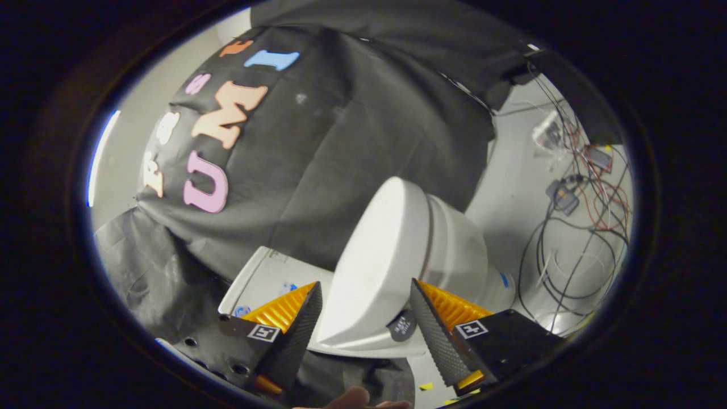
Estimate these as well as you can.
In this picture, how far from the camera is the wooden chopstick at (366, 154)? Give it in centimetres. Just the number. wooden chopstick not found
Estimate, in the real 3D scene, the distance from pixel (215, 153) to pixel (396, 157). Give it in centimetres. Just the number. 80.4
Point to the black cloth wall. (352, 142)
